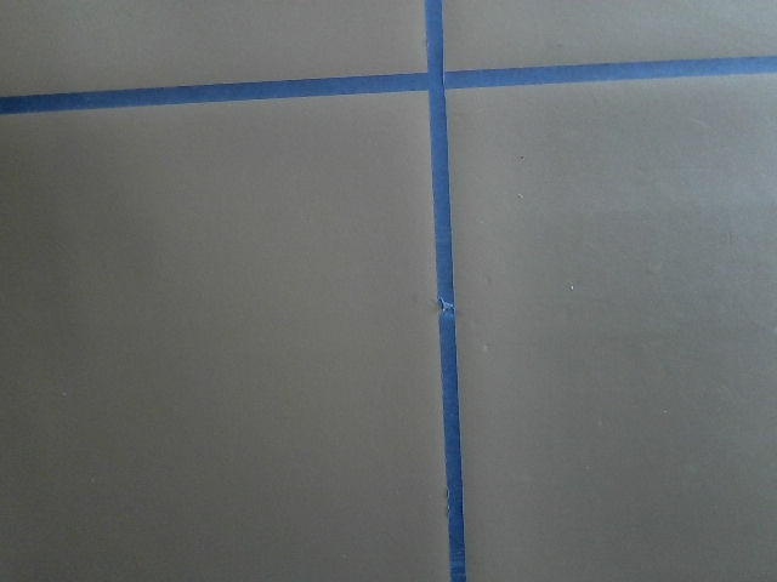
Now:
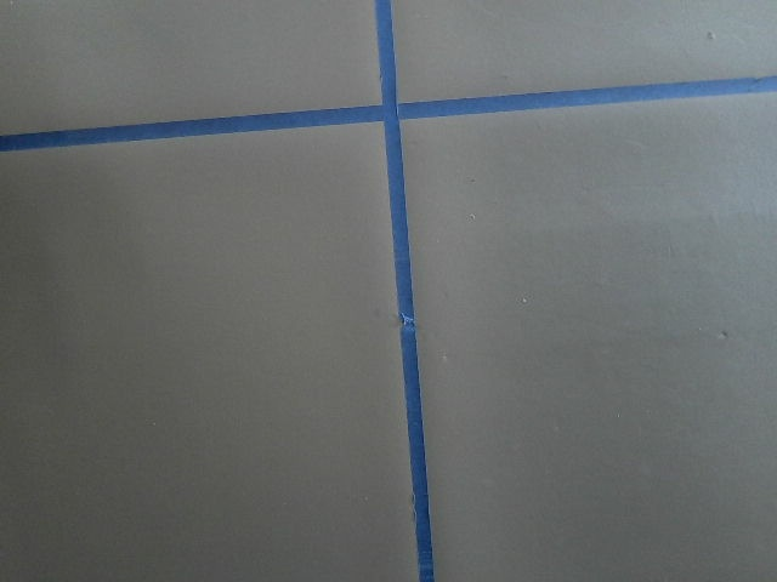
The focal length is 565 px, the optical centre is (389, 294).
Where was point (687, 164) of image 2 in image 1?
[751, 145]
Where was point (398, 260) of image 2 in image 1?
[439, 241]
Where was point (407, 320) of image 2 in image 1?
[446, 306]
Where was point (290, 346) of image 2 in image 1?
[321, 331]
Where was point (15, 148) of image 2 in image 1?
[26, 110]
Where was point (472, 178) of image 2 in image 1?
[522, 155]
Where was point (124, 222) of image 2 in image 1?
[145, 194]
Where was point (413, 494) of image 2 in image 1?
[447, 489]
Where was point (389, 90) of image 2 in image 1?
[435, 56]
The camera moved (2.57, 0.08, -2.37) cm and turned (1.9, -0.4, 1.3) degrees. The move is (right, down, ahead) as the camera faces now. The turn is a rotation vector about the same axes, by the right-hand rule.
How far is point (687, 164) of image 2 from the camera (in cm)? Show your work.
Same point in image 1: (751, 145)
Lens distortion: small
Without the rotation = (751, 145) rotated by (-1.9, 0.4, -1.3) degrees = (750, 156)
Shift in x = 750 − 687 = 63 px
Pixels from centre = 750 − 389 = 361 px
Depth = (focal length × move right − pixels from centre × move ahead) / shift = (565 × 2.57 − 361 × (-2.37)) / 63 = (1452.05 − (-855.57)) / 63 = 2307.62 / 63 = 36.6 cm
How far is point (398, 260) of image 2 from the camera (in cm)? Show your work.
Same point in image 1: (439, 241)
Lens distortion: small
Without the rotation = (439, 241) rotated by (-1.9, 0.4, -1.3) degrees = (442, 259)
Shift in x = 442 − 398 = 44 px
Pixels from centre = 442 − 389 = 53 px
Depth = (focal length × move right − pixels from centre × move ahead) / shift = (565 × 2.57 − 53 × (-2.37)) / 44 = (1452.05 − (-125.61)) / 44 = 1577.66 / 44 = 35.9 cm
